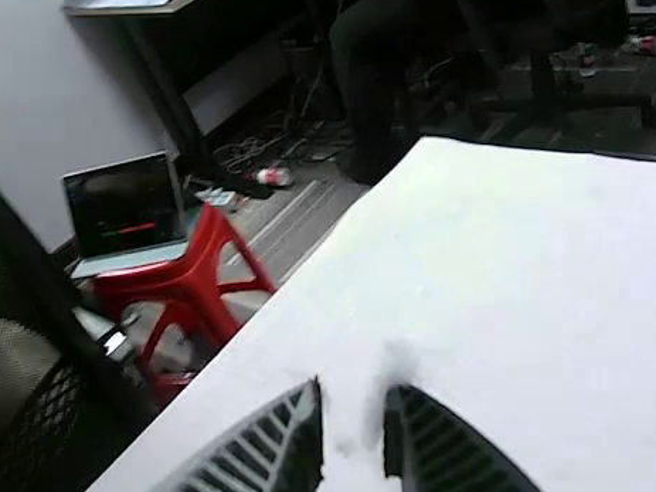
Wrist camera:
camera to pixel (x=63, y=461) distance pls
=> Looks like 0.68 m.
Work out which of pixel (x=112, y=73) and pixel (x=328, y=393) is closer to the camera.
=> It's pixel (x=328, y=393).
What's the camera's distance to pixel (x=274, y=162)?
=> Approximately 2.44 m.
Guess how far pixel (x=629, y=133) is from the lens.
=> Looks like 1.93 m.
Give an estimate of the distance between pixel (x=328, y=393) and pixel (x=274, y=162).
=> Around 1.99 m, point to point.
